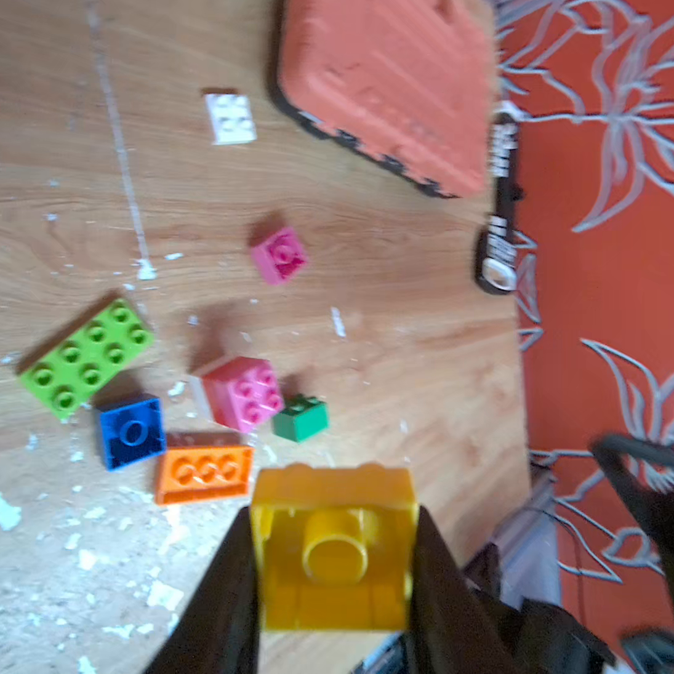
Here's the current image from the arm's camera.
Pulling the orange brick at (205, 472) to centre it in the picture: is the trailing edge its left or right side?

left

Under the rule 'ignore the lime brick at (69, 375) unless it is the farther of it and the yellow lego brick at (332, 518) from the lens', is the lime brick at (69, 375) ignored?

no

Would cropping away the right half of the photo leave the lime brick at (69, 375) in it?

yes

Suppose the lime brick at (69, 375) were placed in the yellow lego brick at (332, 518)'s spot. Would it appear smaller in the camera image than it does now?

no

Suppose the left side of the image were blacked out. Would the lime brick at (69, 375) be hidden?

yes

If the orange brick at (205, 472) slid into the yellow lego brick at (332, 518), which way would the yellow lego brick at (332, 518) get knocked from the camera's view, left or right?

right

